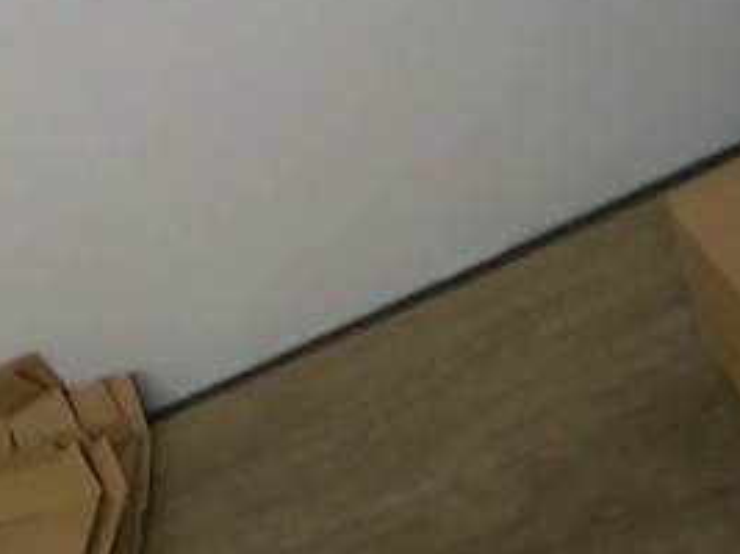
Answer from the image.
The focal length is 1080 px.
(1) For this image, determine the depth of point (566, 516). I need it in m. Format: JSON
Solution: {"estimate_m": 0.602}
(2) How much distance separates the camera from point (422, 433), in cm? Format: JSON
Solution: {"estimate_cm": 69.1}
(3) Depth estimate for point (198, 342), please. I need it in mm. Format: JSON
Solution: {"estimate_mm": 826}
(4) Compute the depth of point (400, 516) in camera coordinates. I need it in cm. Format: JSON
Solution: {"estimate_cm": 65.0}
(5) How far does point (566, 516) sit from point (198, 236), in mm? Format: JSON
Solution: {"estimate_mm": 324}
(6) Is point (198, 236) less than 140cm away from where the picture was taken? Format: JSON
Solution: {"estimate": true}
